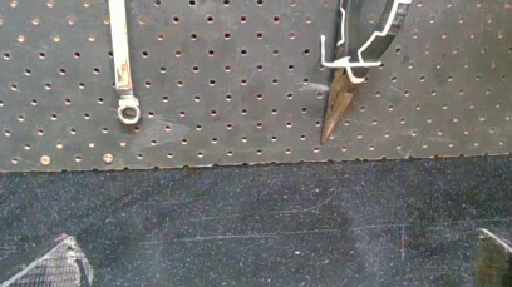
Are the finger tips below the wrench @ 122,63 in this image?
Yes.
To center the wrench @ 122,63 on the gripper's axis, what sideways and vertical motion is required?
12.4 centimetres to the left, 3.4 centimetres down.
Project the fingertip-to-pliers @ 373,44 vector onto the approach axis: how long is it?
Approximately 22.0 centimetres.
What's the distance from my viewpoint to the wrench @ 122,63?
Approximately 31.1 centimetres.
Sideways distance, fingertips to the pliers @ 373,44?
6.4 centimetres to the right.
